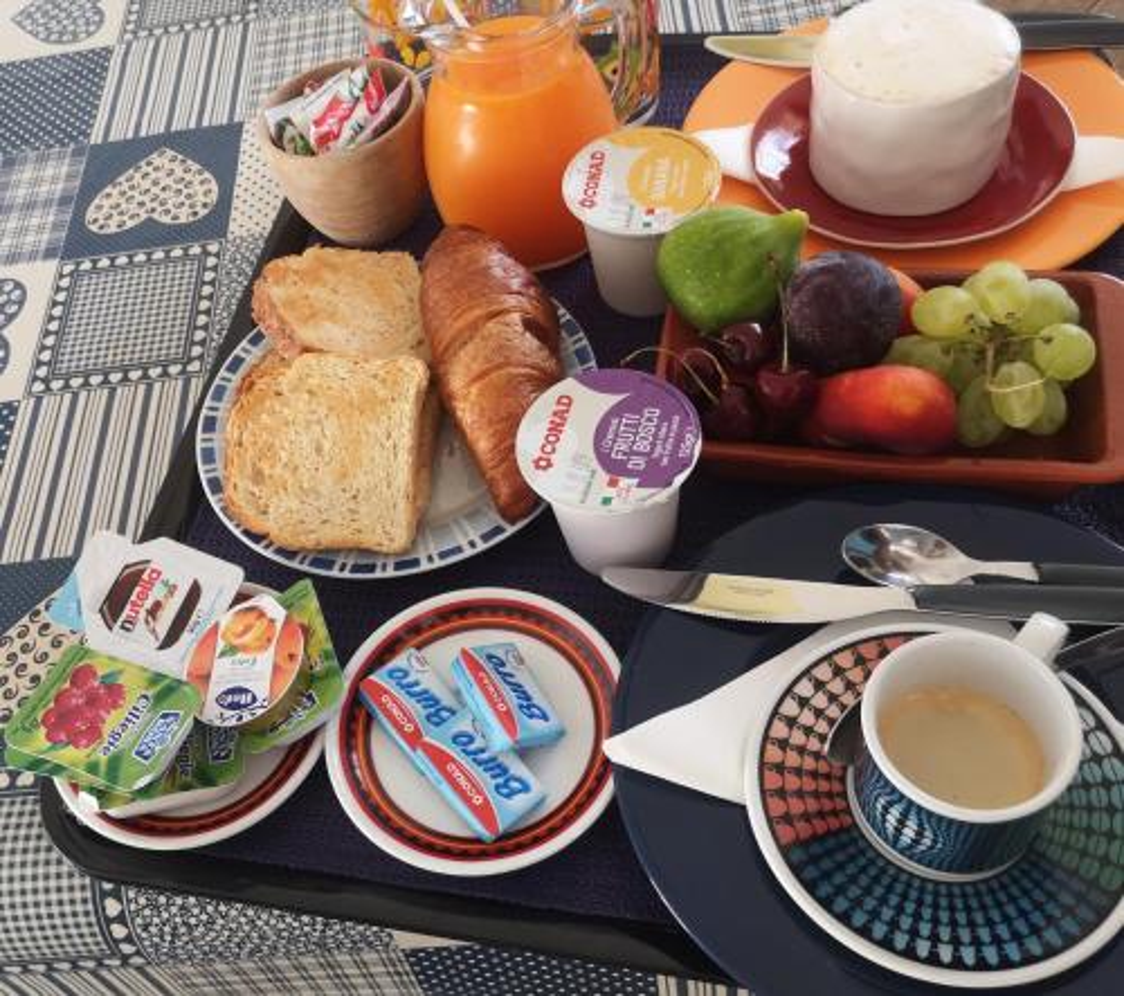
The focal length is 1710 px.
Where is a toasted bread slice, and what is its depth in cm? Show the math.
Pixel: (331, 453)
Edges: (223, 482), (434, 423)
Size in pixels = √((434 − 223)² + (482 − 423)²) = 219 px
True size ≈ 9.3 cm
Depth = focal length × true size / size in pixels = 1710 × 9.3 / 219 = 72.6 cm
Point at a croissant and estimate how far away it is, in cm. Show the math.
Pixel: (488, 351)
Edges: (468, 228), (515, 520)
Size in pixels = √((515 − 468)² + (520 − 228)²) = 296 px
True size ≈ 12.6 cm
Depth = focal length × true size / size in pixels = 1710 × 12.6 / 296 = 72.8 cm
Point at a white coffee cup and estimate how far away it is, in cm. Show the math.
Pixel: (943, 819)
Edges: (911, 868), (1039, 612)
Size in pixels = √((1039 − 911)² + (868 − 612)²) = 286 px
True size ≈ 9.4 cm
Depth = focal length × true size / size in pixels = 1710 × 9.4 / 286 = 56.2 cm
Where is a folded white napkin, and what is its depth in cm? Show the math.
Pixel: (742, 702)
Edges: (626, 765), (994, 621)
Size in pixels = √((994 − 626)² + (765 − 621)²) = 395 px
True size ≈ 14.1 cm
Depth = focal length × true size / size in pixels = 1710 × 14.1 / 395 = 61.0 cm
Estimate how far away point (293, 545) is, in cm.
70.3
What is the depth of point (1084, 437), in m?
0.669
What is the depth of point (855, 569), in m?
0.646
